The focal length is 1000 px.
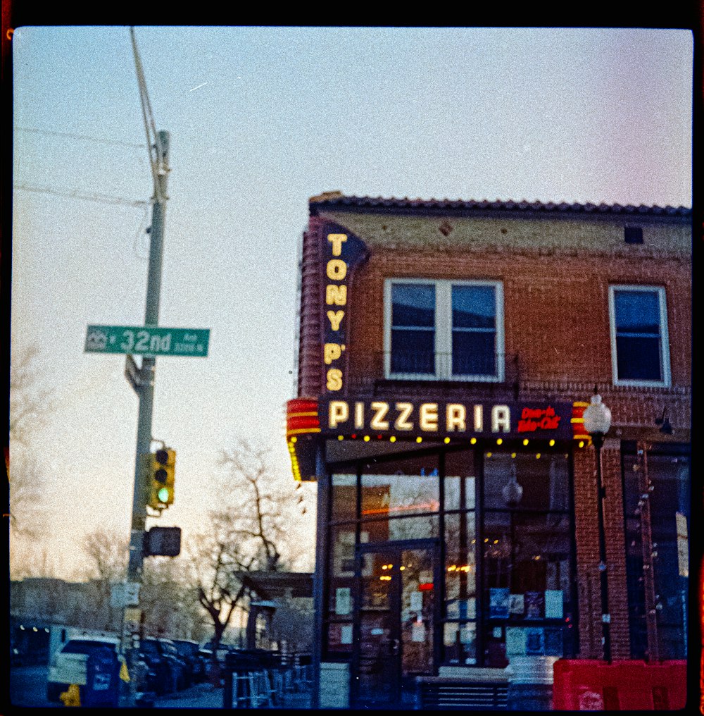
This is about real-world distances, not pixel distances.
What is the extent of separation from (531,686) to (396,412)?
4360mm

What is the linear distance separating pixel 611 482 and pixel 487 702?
4033mm

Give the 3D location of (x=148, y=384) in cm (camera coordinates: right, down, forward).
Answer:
(-260, 34, 1284)

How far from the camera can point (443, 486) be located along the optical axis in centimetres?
1535

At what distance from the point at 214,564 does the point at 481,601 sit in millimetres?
16664

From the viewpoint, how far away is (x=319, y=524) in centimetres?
1581

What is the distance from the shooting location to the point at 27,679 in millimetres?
16469

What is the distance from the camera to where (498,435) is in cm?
1477

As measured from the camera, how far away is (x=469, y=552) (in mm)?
14852

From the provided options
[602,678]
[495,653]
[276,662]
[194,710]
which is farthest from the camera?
[276,662]

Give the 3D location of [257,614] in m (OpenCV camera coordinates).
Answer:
(-2.28, 6.17, 24.16)

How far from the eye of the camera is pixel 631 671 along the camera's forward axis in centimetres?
1061

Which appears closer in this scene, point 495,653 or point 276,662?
point 495,653

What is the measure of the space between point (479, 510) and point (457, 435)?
1.20 metres

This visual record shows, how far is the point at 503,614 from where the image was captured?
1462cm

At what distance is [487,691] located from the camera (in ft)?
45.5

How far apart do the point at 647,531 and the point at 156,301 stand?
8.10 metres

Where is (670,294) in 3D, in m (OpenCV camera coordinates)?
(5.25, -1.04, 16.52)

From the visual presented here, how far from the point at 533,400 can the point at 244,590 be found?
51.4 feet

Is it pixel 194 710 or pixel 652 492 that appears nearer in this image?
pixel 194 710

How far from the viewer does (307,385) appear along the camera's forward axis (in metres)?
15.7

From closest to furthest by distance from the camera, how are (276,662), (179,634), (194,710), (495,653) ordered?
(194,710) < (495,653) < (276,662) < (179,634)
